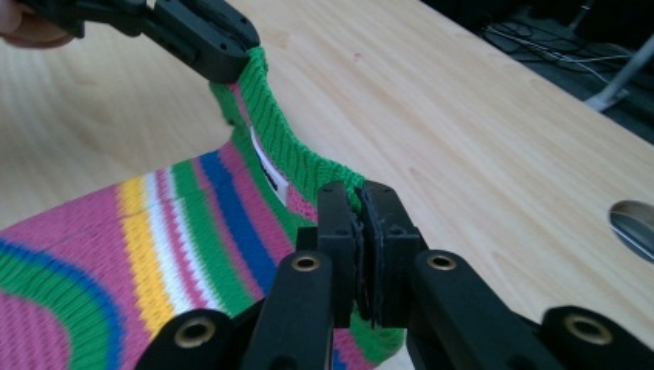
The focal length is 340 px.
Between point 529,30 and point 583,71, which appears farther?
point 529,30

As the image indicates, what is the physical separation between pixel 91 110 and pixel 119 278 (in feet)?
0.48

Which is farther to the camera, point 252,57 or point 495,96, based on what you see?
point 495,96

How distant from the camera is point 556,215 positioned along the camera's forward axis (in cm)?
22.0

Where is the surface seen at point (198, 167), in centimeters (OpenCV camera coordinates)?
(-8.3, -1.1, 21.6)

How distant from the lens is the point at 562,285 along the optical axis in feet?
0.63

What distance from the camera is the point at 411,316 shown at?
7.3 cm

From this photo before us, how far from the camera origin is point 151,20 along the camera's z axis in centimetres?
13.6

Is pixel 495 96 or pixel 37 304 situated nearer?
pixel 37 304

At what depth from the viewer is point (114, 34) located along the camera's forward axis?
31.2 cm

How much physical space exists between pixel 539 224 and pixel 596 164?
8.4 cm

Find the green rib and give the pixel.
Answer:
(304, 150)

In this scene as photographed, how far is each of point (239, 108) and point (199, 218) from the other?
74 mm

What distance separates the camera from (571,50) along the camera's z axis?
1.54 metres

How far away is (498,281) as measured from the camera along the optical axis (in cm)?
19.2

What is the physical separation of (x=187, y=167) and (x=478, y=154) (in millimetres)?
206

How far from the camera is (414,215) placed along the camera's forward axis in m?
0.21

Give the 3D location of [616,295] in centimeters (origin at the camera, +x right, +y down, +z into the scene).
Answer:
(16.5, 6.3, 19.0)
